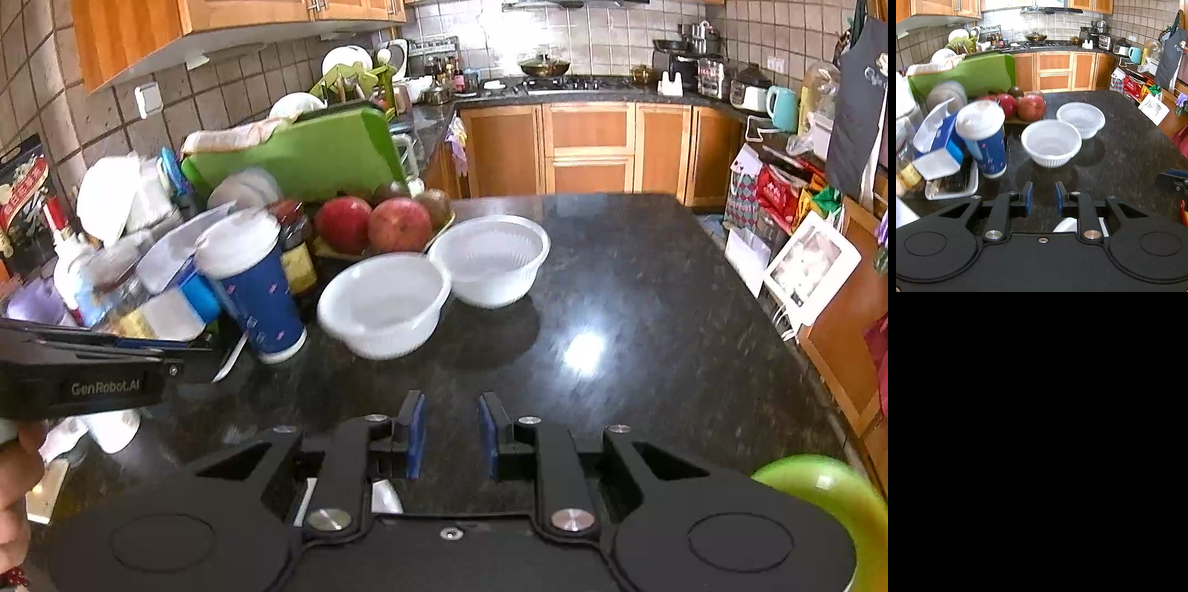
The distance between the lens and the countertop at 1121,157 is 40.8 cm.
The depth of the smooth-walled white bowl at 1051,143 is 42.7 cm.
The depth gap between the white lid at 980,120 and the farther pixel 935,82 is 22.6 cm.
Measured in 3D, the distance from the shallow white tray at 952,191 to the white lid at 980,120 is 16.8 cm.
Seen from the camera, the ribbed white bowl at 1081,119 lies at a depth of 49.2 cm.
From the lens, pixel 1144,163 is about 38.9 cm away.
